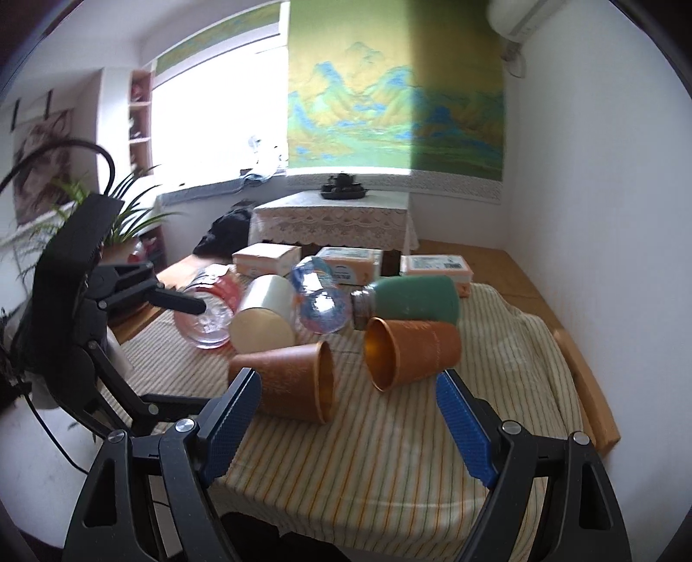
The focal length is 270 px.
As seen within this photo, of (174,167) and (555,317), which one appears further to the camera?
(174,167)

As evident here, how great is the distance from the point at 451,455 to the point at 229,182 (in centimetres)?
215.8

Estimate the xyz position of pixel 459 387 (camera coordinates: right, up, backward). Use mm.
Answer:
(44, -35, -95)

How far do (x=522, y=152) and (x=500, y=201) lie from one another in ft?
1.246

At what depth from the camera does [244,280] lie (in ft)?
1.580

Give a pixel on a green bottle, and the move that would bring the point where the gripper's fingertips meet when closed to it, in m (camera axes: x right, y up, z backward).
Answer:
(411, 298), offset (0.070, 0.038, -0.165)

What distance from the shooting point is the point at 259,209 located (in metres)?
1.152

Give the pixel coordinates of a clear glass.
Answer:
[208, 311]

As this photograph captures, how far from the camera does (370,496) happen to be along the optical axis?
0.523 feet

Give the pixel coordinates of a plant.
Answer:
(130, 207)

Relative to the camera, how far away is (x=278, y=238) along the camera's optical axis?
47.41 inches

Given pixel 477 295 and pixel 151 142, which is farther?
pixel 151 142

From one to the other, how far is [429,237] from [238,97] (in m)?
2.339

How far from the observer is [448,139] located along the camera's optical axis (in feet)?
4.483

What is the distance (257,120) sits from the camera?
2068 mm

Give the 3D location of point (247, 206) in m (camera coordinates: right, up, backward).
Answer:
(-0.713, 0.657, -1.713)

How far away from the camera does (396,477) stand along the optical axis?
0.570 ft

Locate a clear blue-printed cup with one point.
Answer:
(320, 302)

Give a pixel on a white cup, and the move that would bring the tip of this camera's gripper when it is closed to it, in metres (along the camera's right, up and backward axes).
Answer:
(264, 315), offset (-0.086, 0.020, -0.133)

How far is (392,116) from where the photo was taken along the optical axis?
1367 millimetres

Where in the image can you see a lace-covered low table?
(333,215)

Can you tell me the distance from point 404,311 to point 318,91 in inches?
69.84

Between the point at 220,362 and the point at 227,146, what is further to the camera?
the point at 227,146
